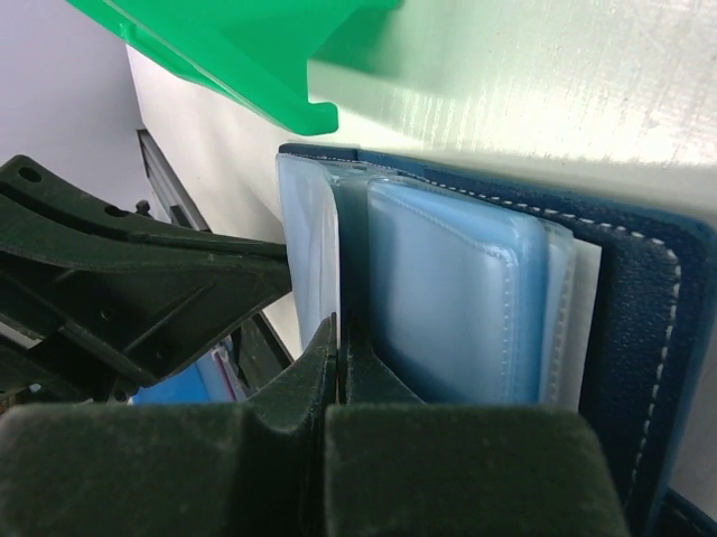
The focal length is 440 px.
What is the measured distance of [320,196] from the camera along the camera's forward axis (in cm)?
13.9

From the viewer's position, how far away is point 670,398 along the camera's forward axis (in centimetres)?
6.8

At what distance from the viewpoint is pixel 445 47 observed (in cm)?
9.5

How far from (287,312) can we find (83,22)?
0.497 metres

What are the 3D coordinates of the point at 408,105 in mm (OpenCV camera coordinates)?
(12, -42, 110)

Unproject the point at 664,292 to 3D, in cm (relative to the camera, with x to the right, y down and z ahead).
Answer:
(4.5, 0.3, 6.5)

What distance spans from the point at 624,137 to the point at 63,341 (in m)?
0.211

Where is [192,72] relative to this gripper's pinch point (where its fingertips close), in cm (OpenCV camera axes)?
(-5.3, -8.9, 0.2)

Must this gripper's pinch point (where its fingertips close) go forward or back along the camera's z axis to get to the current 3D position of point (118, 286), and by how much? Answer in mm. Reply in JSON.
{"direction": "forward", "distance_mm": 32}

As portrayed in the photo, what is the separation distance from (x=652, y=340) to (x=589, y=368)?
13 millimetres

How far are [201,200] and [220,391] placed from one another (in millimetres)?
321

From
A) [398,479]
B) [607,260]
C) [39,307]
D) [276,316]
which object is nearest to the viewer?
[398,479]

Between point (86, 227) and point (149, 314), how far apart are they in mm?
43

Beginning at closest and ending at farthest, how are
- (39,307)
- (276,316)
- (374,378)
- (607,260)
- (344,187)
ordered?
(607,260), (374,378), (344,187), (39,307), (276,316)

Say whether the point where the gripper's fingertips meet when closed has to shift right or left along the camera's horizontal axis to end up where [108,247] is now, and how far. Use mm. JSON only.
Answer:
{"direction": "left", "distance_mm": 92}

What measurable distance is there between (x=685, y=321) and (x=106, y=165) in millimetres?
697

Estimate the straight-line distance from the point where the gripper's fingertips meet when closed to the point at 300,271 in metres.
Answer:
0.034

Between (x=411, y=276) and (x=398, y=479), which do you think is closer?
(x=398, y=479)

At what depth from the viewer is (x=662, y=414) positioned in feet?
0.227

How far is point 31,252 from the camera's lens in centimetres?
15.4

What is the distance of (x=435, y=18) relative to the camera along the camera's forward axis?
95 millimetres

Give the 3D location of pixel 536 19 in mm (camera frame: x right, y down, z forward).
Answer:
(30, -44, 75)

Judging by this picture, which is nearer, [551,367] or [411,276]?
[551,367]

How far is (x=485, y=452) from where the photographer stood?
0.104 feet

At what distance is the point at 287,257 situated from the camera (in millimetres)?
193

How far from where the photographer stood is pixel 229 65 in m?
0.083

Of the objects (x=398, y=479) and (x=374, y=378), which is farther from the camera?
(x=374, y=378)
